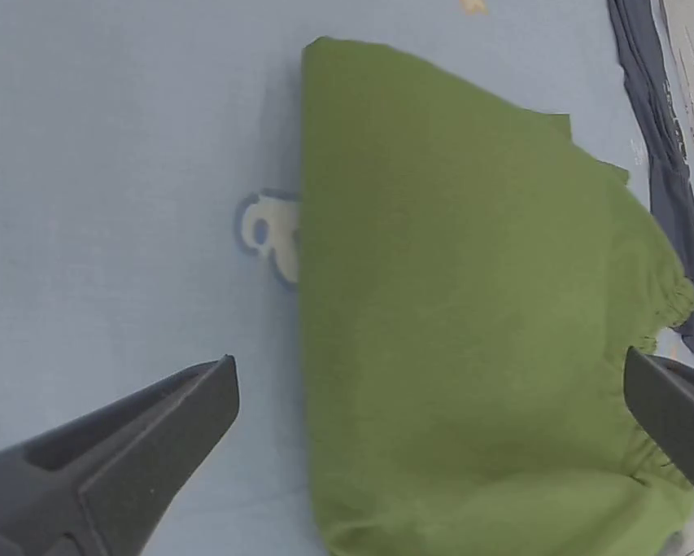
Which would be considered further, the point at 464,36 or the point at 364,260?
the point at 464,36

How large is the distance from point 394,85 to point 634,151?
0.395 metres

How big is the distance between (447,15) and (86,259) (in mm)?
222

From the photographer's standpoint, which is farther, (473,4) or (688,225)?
(688,225)

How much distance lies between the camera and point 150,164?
0.129 meters

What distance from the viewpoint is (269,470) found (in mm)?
149

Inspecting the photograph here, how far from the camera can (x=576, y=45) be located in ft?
1.045

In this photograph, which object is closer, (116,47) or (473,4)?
(116,47)

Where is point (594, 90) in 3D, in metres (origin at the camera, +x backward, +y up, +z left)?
(-0.330, 0.171, -0.236)

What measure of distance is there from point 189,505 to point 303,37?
177mm

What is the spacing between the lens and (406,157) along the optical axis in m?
0.128

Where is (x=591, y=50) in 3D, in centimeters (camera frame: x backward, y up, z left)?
(-34.0, 22.5, -24.8)

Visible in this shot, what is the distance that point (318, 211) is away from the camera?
133 mm

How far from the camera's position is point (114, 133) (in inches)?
4.78

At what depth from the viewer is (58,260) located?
0.115 m

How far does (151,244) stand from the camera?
0.130 meters

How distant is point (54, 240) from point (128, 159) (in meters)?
0.033

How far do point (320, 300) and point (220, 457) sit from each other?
0.062 metres

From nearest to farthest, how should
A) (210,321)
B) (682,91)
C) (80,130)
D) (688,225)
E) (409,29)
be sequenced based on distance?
1. (80,130)
2. (210,321)
3. (409,29)
4. (688,225)
5. (682,91)

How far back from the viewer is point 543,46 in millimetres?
280

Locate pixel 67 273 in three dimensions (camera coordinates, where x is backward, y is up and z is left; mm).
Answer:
(-116, -3, 81)

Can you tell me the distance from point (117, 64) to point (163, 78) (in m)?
0.016

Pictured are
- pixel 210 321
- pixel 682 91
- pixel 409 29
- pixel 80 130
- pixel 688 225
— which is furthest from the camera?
pixel 682 91
